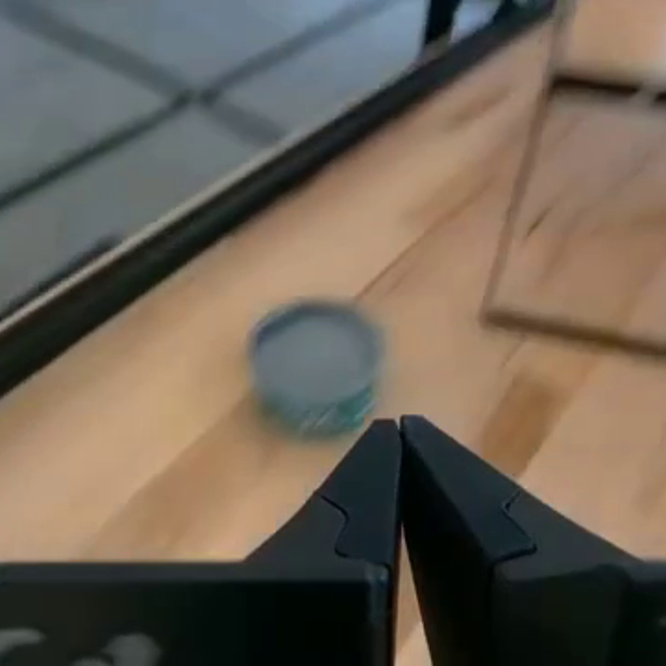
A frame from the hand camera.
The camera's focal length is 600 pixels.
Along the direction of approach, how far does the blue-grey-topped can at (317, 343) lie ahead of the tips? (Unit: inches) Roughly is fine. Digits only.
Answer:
7
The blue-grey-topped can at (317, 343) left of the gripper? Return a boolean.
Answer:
true
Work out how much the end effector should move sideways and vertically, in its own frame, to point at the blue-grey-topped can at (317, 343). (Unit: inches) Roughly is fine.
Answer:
1 to the left / 2 down
